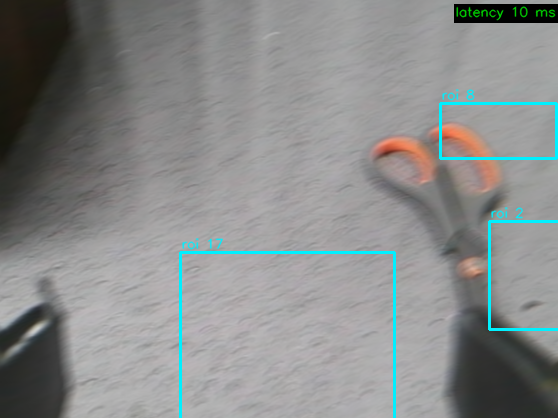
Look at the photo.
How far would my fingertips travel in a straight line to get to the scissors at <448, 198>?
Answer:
roughly 274 mm
